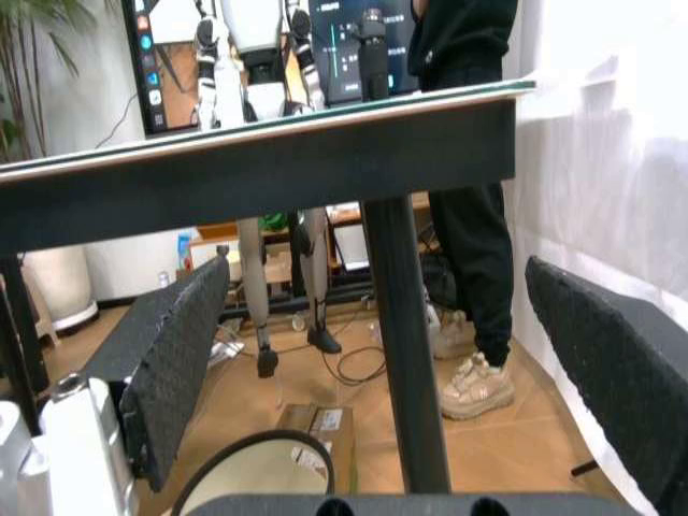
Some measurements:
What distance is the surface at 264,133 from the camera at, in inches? 9.2
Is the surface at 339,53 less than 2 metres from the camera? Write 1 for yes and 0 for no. 0
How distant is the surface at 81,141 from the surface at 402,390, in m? 3.087
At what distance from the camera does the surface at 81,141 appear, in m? 2.560
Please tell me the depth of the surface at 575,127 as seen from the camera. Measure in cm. 106.1
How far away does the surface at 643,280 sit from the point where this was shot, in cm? 85.4
